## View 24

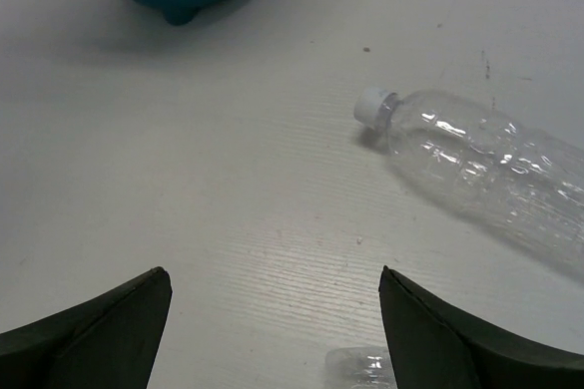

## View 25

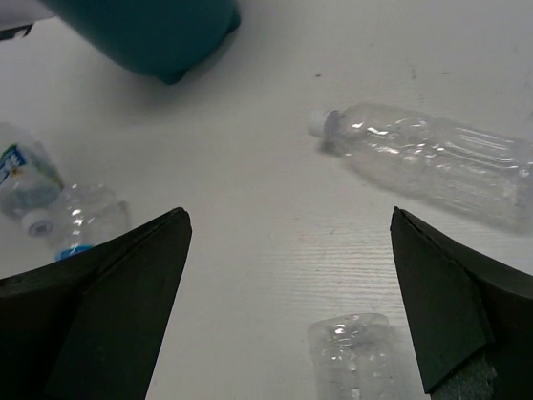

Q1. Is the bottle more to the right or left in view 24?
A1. right

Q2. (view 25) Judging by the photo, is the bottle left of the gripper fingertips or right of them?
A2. right

